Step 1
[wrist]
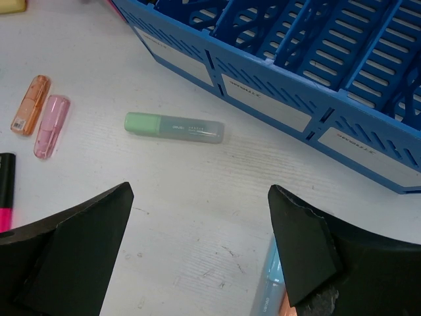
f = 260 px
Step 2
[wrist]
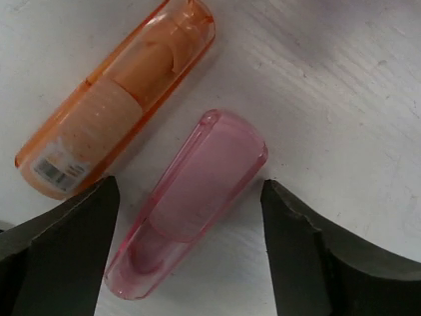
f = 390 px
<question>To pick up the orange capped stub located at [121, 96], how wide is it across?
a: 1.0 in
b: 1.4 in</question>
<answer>a: 1.0 in</answer>
